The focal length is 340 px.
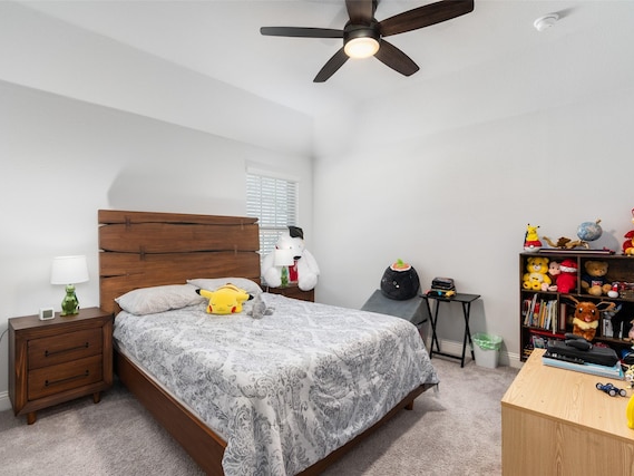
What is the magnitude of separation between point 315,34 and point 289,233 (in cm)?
270

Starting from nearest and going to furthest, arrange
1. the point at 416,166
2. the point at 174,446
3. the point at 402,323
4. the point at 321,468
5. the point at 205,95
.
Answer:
1. the point at 321,468
2. the point at 174,446
3. the point at 402,323
4. the point at 205,95
5. the point at 416,166

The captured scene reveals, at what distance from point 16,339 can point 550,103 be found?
453 centimetres

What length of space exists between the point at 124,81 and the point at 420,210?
124 inches

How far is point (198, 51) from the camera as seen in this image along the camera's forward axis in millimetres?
2730

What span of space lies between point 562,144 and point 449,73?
46.3 inches

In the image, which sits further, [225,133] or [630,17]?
[225,133]

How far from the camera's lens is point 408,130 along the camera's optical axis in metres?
3.92

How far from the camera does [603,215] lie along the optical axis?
292 cm

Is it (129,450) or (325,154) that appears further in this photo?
(325,154)

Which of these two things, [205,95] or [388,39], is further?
[205,95]

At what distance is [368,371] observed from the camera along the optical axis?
2017mm

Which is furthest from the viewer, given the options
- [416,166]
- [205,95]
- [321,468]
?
[416,166]

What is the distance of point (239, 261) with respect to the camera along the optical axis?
3.84m

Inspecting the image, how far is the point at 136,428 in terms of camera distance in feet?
7.27

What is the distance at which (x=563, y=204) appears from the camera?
3096mm

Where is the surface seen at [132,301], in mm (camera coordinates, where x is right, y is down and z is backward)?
(-1479, 507, -2701)

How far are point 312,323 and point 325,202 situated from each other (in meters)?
2.69

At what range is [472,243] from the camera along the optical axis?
11.8ft

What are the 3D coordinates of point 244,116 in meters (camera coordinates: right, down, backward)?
(-0.79, -1.32, -3.70)

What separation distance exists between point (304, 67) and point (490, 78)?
5.41ft

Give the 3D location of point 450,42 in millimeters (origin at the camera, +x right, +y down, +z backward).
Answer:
(1026, -1500, -2671)

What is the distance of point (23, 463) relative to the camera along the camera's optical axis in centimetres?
187
